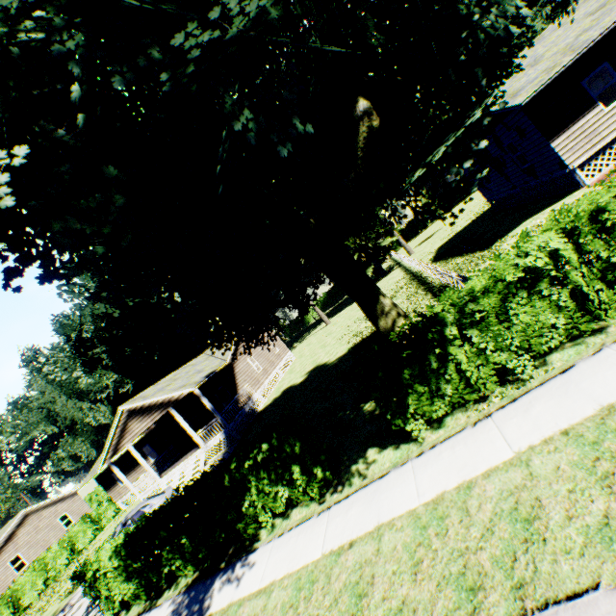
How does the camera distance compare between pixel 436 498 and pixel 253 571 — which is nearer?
pixel 436 498

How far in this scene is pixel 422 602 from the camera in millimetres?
3928

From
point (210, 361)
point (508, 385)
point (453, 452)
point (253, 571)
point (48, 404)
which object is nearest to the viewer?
point (453, 452)

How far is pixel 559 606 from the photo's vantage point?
3.01 meters

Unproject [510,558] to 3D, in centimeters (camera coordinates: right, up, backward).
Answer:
(239, -296, -363)

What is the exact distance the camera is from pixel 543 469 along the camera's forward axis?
4.24 meters

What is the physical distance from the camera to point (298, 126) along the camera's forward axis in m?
3.08

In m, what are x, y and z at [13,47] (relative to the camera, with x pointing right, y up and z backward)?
(-3.28, 2.91, -3.44)

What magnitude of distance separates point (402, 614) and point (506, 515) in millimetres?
1856

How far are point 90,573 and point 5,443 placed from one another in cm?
9315

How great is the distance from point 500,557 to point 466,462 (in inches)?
65.5

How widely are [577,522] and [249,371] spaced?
23945mm

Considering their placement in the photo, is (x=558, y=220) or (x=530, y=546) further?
(x=558, y=220)

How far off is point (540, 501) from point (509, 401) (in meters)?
2.12

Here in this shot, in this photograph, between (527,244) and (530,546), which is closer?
(530,546)

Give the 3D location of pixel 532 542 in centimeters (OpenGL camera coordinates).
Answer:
(264, -275, -361)

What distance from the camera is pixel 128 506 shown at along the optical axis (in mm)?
30297

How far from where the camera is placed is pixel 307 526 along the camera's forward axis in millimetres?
6945

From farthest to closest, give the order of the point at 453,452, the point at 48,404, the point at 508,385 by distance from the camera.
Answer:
1. the point at 48,404
2. the point at 508,385
3. the point at 453,452

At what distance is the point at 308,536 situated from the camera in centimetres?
664

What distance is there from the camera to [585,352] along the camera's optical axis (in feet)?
17.8

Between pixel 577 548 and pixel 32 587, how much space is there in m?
36.4

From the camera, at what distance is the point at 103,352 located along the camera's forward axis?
4247 centimetres
